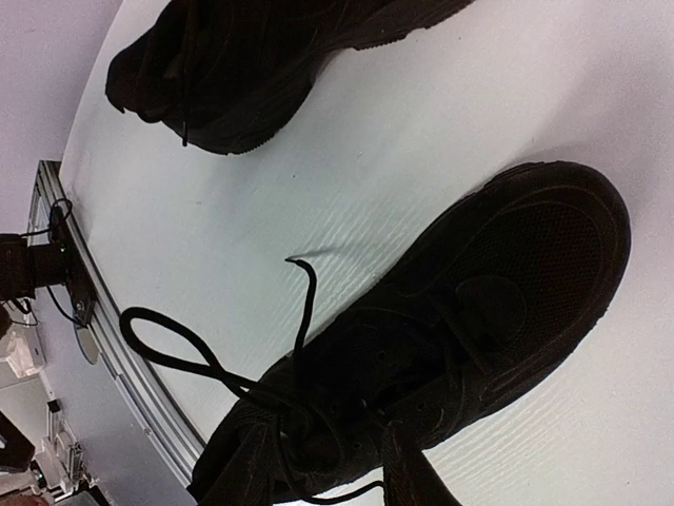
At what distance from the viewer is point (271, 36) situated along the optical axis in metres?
0.17

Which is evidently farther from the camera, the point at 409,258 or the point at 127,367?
the point at 127,367

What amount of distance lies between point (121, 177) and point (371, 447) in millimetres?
395

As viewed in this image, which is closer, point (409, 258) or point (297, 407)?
point (297, 407)

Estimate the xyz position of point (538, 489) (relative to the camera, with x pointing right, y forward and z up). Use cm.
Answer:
(14.2, 18.1, -15.9)

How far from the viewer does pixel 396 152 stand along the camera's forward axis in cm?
21.2

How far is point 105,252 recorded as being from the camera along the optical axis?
41.3cm

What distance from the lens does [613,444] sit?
0.15 meters

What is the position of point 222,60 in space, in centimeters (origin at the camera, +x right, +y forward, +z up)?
(-5.6, 16.7, 10.2)

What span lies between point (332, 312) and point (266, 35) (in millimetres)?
178

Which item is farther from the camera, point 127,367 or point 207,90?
point 127,367

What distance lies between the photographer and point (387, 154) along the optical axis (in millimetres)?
215

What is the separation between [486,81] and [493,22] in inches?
1.58

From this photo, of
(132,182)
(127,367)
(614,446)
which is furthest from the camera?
(127,367)

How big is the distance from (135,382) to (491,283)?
1.405 feet

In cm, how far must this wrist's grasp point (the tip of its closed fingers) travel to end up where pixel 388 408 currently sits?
4.7

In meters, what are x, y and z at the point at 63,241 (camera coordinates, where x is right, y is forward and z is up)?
(-0.399, 0.445, 0.018)

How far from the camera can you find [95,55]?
0.41 m

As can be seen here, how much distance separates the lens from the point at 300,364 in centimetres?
16.8

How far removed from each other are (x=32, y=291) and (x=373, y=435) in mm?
503

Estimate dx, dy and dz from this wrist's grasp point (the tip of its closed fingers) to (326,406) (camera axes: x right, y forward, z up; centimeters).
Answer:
(-0.3, 4.7, -1.2)

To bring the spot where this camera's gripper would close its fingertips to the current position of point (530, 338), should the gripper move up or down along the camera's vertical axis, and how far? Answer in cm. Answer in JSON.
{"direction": "up", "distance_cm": 1.8}

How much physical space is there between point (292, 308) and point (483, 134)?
0.18 meters

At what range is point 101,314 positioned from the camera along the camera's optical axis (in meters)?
0.42

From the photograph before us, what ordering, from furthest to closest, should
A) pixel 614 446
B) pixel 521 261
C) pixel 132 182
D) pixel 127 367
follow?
1. pixel 127 367
2. pixel 132 182
3. pixel 614 446
4. pixel 521 261

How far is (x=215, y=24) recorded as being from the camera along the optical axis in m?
0.15

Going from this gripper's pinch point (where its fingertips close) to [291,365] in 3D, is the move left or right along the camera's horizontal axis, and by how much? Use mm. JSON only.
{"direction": "left", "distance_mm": 21}
